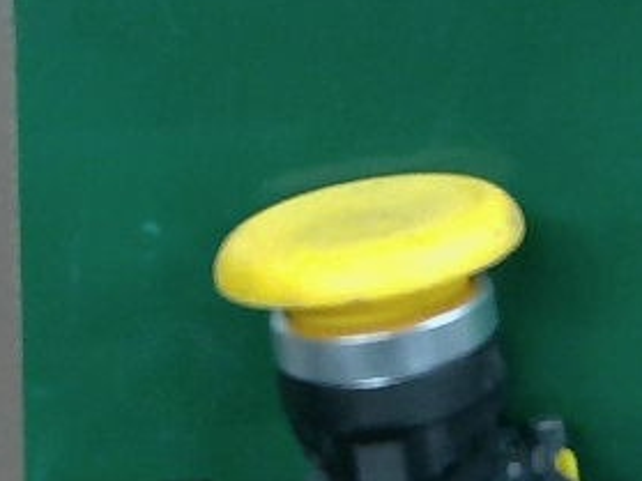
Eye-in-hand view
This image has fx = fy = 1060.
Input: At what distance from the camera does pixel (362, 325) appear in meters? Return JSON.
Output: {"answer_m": 0.131}
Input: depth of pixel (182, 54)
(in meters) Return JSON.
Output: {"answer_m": 0.145}
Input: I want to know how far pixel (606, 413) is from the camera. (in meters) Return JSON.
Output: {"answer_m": 0.147}
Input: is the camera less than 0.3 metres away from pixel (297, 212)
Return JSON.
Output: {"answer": true}
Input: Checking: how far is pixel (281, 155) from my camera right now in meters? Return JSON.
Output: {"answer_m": 0.146}
